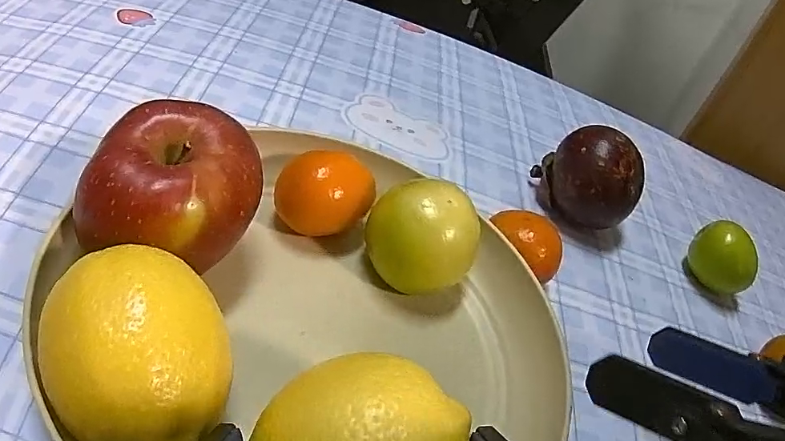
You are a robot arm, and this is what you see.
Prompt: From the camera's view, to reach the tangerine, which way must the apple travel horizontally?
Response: right

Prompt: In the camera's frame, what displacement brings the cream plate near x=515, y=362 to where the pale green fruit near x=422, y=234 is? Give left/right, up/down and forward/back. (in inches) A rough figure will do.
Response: left 2, up 2 and back 0

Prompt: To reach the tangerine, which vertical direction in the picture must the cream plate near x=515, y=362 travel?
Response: up

